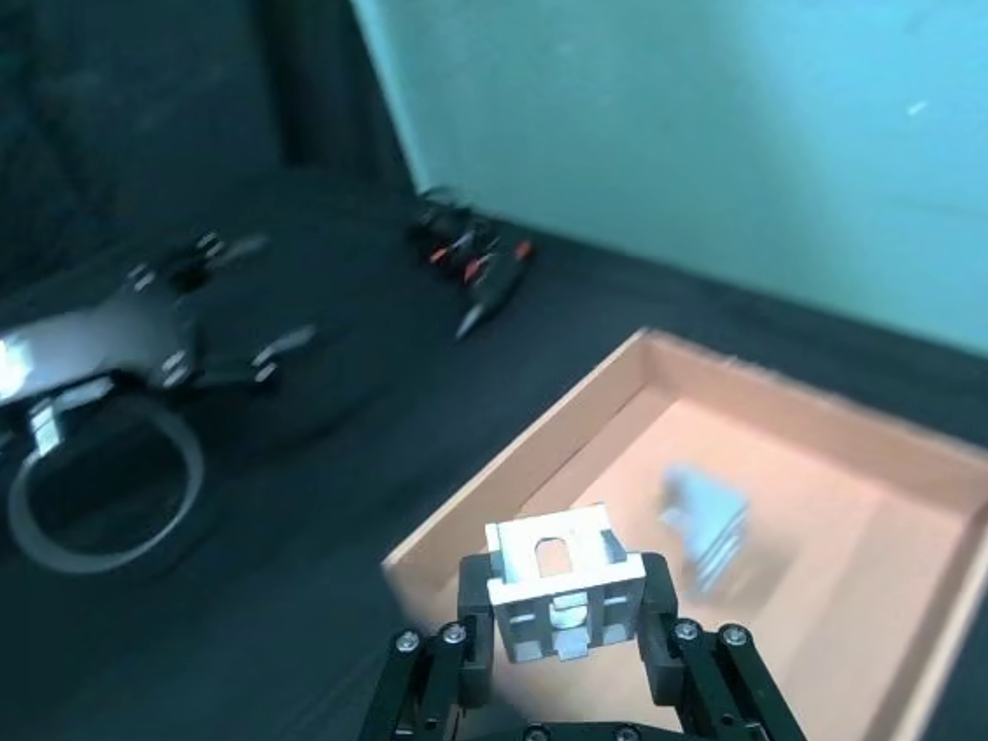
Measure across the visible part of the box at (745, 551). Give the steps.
True size ≈ 20.5 cm
Edges: (491, 461), (966, 630)
Size in pixels = √((966 - 491)² + (630 - 461)²) = 504 px
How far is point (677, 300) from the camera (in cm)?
49.5
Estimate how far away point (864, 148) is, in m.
0.651
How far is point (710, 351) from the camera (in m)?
0.448
